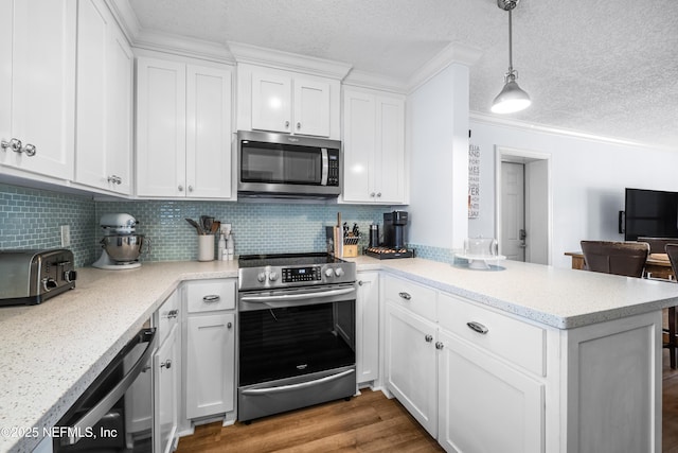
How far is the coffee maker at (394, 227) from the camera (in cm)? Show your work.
Edge pixels: (396, 210), (395, 249)
True size ≈ 33.6 cm
Apparent size = √((396 - 395)² + (249 - 210)²) = 39 px
Focal length ≈ 280 px
Depth = focal length · true size / apparent size = 280 · 33.6 / 39 = 241.2 cm
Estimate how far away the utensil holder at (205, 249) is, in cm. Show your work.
Edge pixels: (206, 234), (206, 261)
True size ≈ 20.4 cm
Apparent size = 261 - 234 = 27 px
Depth = focal length · true size / apparent size = 280 · 20.4 / 27 = 211.6 cm
